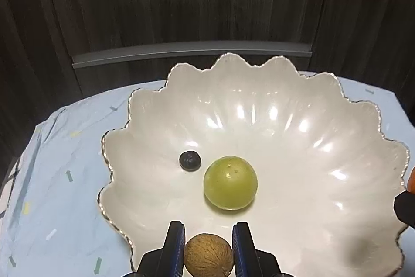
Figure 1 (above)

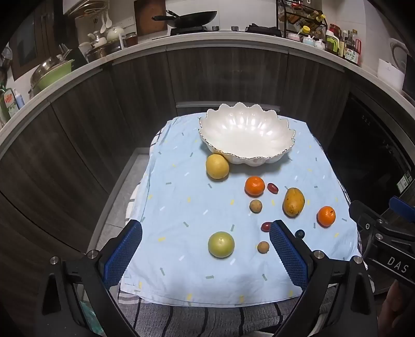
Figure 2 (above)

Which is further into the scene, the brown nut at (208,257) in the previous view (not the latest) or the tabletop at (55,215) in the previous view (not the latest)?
The tabletop lies farther out.
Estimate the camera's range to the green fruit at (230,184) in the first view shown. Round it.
The green fruit at (230,184) in the first view shown sits about 22 cm away.
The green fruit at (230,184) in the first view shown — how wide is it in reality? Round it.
Roughly 5 cm.
